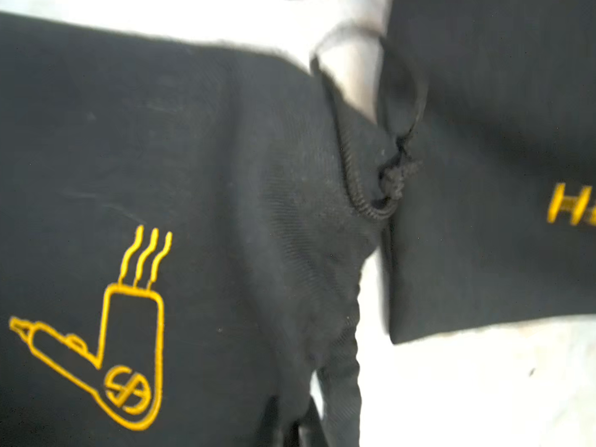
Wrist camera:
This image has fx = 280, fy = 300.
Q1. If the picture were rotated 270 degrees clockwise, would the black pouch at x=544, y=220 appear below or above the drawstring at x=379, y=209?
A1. Above.

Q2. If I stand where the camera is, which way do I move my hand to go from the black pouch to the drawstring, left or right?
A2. Left.

